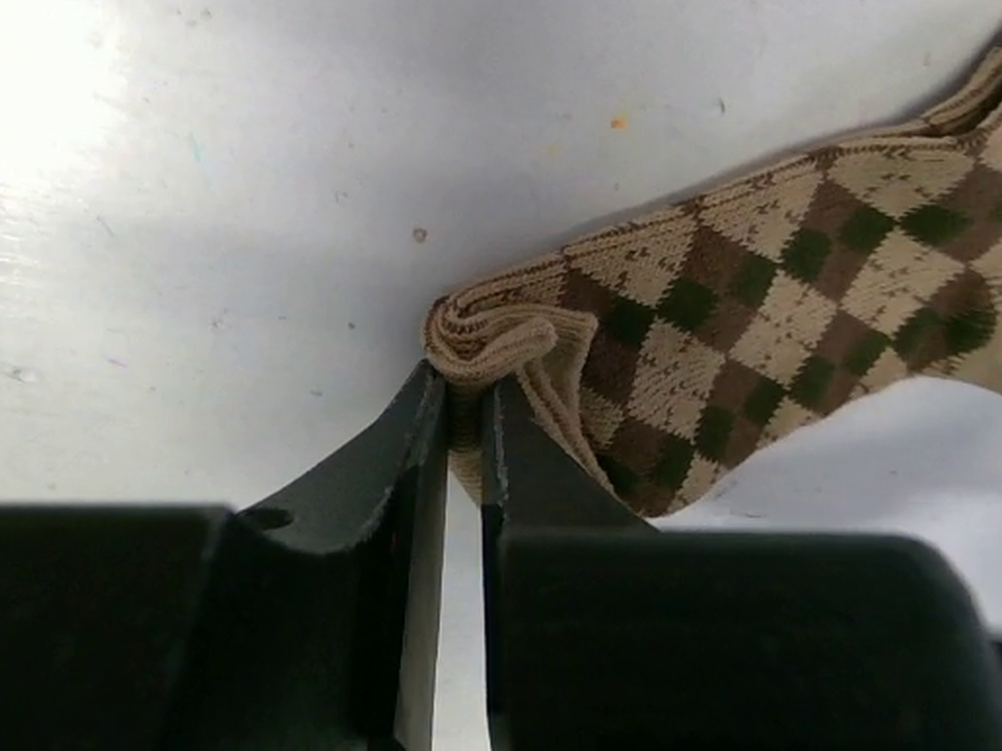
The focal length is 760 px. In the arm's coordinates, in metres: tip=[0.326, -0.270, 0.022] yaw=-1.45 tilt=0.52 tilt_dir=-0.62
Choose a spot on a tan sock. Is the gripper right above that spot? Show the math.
Tan sock: pixel (929, 246)
Going straight down, the gripper lands at: (470, 379)
Offset right in the image ≈ 0.106 m
Offset up in the image ≈ 0.014 m
Image right, in the arm's axes = (cos(yaw), sin(yaw)) = (cos(-1.45), sin(-1.45)) = (0.121, -0.993)
Image up, in the arm's axes = (-sin(yaw), cos(yaw)) = (0.993, 0.121)
Move = offset right · image right + offset up · image up = 0.106 · (0.121, -0.993) + 0.014 · (0.993, 0.121) = (0.027, -0.104) m
Goal = tip + move = (0.326, -0.270) + (0.027, -0.104) = (0.353, -0.374) m
Length of the move = √(0.027² + (-0.104)²) = 0.107 m
Lined up (within 0.02 m)? 0.107 ≥ 0.02, so no
